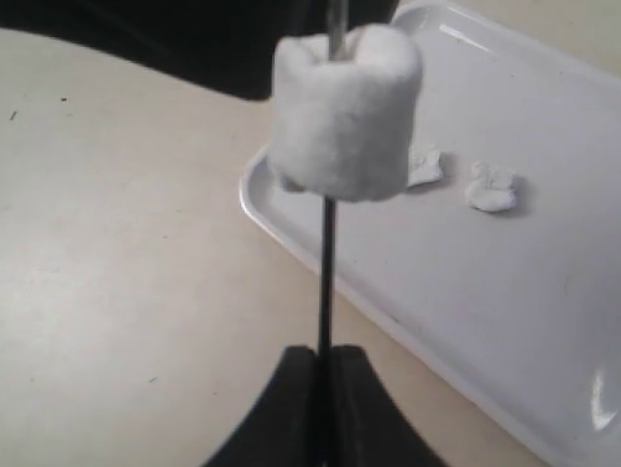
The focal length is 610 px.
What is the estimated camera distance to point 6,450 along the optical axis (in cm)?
35.1

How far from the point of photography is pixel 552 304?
30.5 cm

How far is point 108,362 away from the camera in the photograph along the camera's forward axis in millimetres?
358

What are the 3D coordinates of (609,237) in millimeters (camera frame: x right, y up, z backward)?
(153, -2, -311)

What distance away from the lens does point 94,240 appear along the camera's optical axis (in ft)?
1.305

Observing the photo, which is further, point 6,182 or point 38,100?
point 38,100

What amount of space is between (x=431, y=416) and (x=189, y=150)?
0.230 meters

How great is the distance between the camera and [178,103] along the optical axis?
0.430 meters

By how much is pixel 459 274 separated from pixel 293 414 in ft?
0.816

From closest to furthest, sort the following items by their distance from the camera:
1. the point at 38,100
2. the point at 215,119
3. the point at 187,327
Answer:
the point at 187,327, the point at 215,119, the point at 38,100

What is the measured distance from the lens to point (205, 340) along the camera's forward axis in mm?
348

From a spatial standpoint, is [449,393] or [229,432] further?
[229,432]

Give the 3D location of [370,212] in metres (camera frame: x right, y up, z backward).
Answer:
(0.035, 0.012, -0.354)

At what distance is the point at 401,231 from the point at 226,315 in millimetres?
111

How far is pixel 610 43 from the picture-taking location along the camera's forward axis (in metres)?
0.361

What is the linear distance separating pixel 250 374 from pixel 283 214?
0.096 meters

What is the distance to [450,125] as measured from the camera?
1.192 ft

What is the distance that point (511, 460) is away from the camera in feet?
0.921

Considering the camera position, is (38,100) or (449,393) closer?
(449,393)

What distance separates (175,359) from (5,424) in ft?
0.347

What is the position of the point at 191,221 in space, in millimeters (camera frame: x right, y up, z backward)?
(-75, 8, -385)

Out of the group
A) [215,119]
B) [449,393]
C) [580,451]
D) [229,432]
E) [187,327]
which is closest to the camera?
[580,451]

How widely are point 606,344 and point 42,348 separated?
1.029 ft
